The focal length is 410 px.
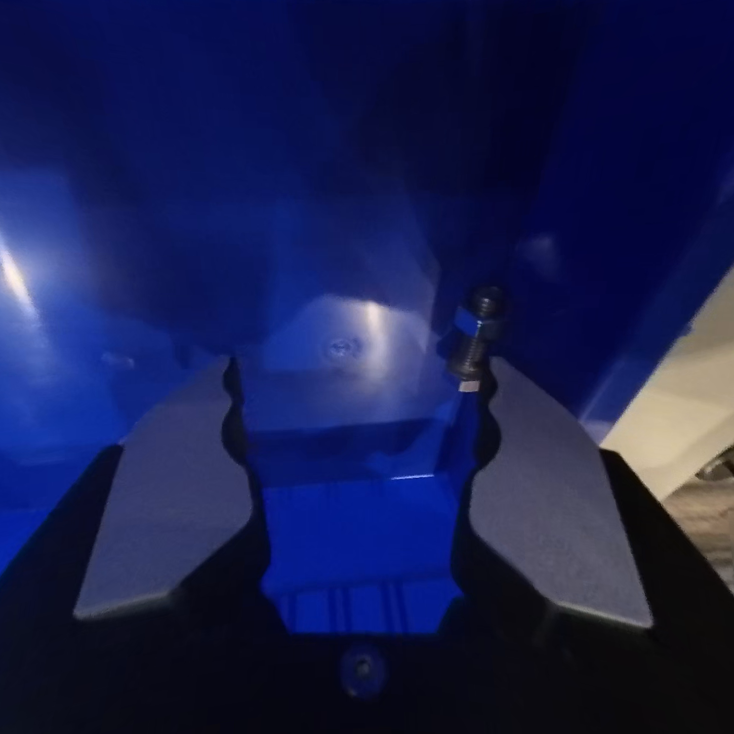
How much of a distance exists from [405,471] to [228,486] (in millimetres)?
148

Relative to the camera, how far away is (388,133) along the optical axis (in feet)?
0.34

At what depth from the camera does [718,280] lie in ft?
0.27

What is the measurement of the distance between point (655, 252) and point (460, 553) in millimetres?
70

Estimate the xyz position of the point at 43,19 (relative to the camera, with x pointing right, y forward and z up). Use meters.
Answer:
(-0.065, 0.083, 0.069)

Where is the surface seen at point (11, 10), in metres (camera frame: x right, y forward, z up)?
(-0.070, 0.082, 0.070)

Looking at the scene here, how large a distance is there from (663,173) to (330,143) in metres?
0.07

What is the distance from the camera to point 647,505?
2.99 inches

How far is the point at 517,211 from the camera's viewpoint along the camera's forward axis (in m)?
0.12

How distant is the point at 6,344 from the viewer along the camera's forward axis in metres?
0.13

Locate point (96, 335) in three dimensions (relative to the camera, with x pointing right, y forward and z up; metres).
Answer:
(-0.090, 0.134, 0.010)

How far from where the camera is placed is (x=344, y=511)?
0.20m

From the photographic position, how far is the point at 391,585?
0.18 m

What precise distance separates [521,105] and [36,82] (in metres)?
0.11

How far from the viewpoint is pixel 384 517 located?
0.20 m

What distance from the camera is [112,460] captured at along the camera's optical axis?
82mm

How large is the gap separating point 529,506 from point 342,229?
8.8 cm

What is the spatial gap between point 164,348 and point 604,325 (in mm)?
134
